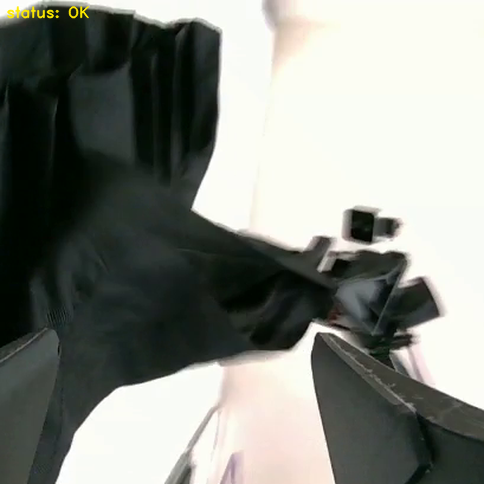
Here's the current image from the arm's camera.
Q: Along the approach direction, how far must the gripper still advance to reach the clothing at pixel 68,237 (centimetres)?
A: The clothing at pixel 68,237 is 7.7 centimetres ahead.
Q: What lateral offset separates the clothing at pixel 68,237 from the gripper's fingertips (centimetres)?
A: Probably 5.8 centimetres to the left.
